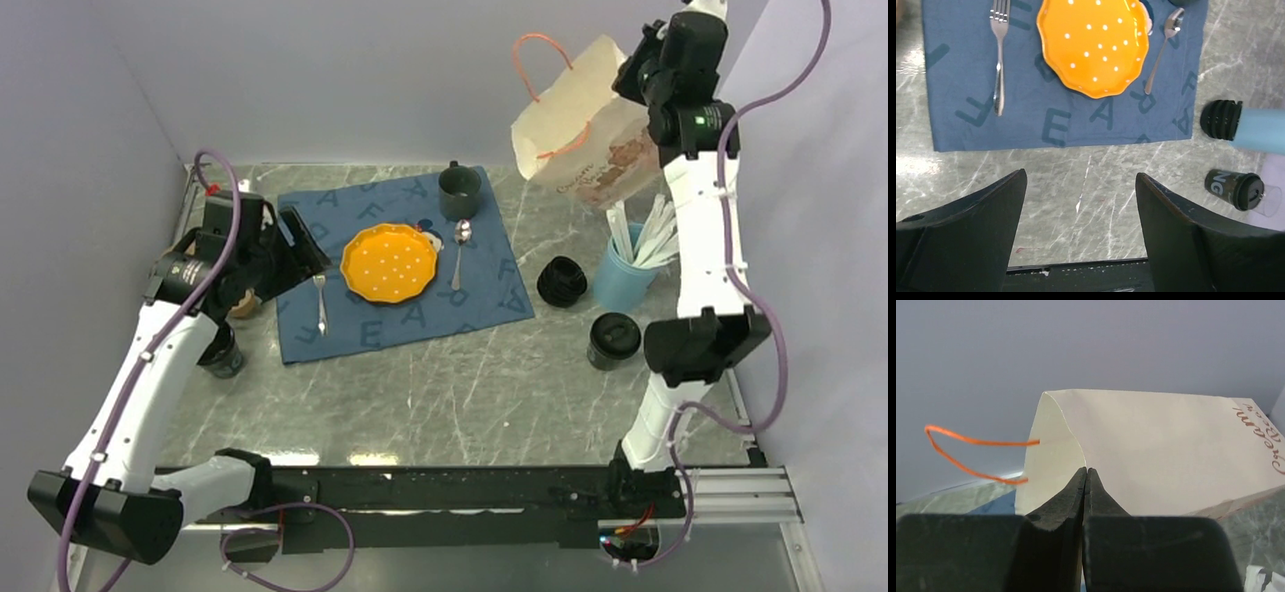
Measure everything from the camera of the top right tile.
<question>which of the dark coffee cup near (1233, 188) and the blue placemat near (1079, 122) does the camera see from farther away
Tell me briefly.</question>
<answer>The farther one is the dark coffee cup.</answer>
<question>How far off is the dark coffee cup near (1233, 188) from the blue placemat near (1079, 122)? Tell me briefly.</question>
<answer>Roughly 38cm.</answer>
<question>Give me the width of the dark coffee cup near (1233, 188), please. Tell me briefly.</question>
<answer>Around 7cm across.</answer>
